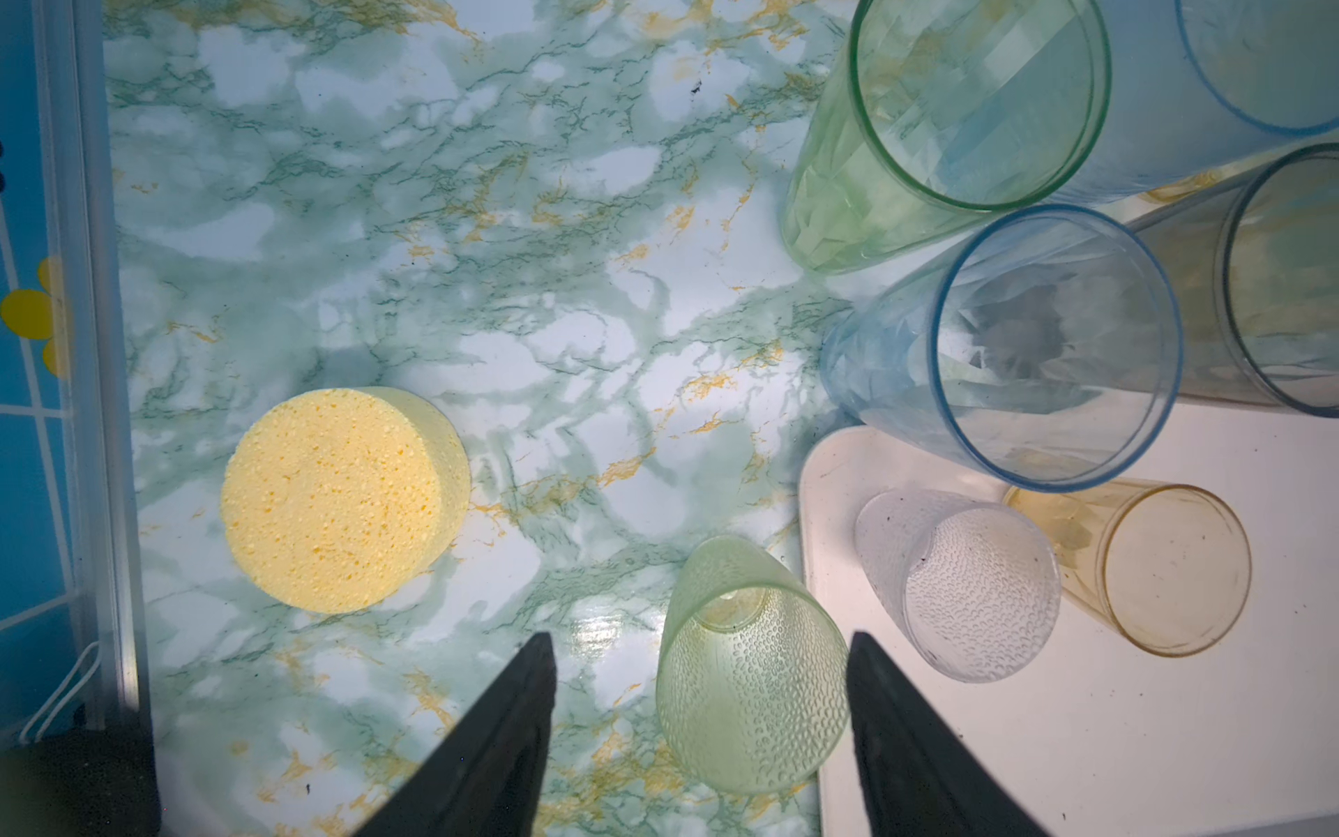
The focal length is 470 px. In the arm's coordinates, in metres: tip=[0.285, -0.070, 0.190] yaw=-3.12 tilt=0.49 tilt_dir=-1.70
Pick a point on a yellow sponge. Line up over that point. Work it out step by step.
Yellow sponge: at (346, 480)
Where the gripper would land: (667, 490)
Error right in the picture ≈ -0.159 m
Error up in the picture ≈ 0.011 m
Picture right, in the arm's axes = (cos(yaw), sin(yaw)) = (cos(-3.12), sin(-3.12)) = (-1.000, -0.022)
Picture up, in the arm's axes = (-sin(yaw), cos(yaw)) = (0.022, -1.000)
Move = error right × picture right + error up × picture up = -0.159 × (-1.000, -0.022) + 0.011 × (0.022, -1.000) = (0.159, -0.008) m
Goal = tip + move = (0.285, -0.070) + (0.159, -0.008) = (0.444, -0.078) m
Distance to move = √(0.159² + (-0.008)²) = 0.159 m
Lined up already (within 0.02 m)? 0.159 ≥ 0.02, so no
